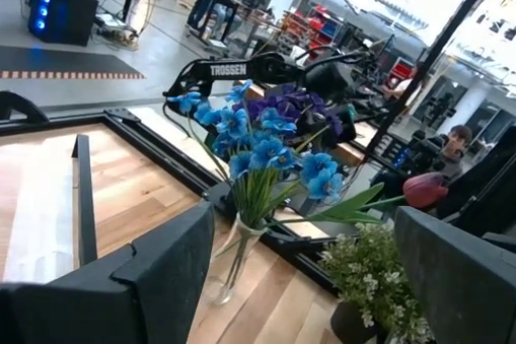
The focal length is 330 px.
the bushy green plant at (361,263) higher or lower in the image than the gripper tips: lower
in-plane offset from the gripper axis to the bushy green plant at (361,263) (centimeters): 11.4 right / 25.6 down
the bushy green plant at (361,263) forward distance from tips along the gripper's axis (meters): 0.320
